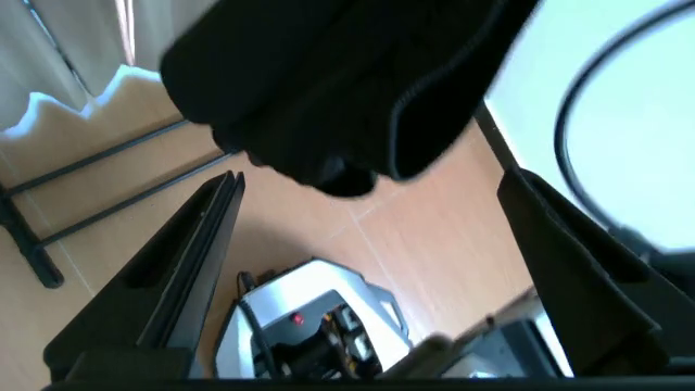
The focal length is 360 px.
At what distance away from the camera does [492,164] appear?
171.5 centimetres

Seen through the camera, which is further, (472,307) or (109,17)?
(472,307)

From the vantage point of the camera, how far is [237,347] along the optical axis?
0.89 m

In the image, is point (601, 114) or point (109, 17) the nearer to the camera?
point (109, 17)

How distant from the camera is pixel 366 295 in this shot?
1050 millimetres

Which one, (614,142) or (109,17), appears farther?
(614,142)

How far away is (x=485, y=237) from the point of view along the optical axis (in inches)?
63.05

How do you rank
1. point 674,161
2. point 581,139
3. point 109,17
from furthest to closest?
point 581,139 > point 674,161 > point 109,17

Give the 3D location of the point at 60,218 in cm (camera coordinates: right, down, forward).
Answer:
(-82.6, 6.9, 102.7)

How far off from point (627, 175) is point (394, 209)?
878mm

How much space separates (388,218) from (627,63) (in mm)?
961

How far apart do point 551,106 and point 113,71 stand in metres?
1.60

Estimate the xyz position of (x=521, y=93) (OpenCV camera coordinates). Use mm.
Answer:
(759, -433, 1514)

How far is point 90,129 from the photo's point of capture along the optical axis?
3.616ft

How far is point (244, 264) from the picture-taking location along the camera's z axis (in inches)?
46.92

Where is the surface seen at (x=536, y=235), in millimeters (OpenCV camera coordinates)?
(103, 21, 189)

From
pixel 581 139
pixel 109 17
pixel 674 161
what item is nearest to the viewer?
pixel 109 17

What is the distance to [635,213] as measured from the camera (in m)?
1.36

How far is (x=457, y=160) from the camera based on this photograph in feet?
5.38

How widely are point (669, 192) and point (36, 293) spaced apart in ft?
6.64

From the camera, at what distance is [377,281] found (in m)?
1.36

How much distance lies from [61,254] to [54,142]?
337 millimetres

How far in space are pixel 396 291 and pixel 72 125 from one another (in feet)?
4.03
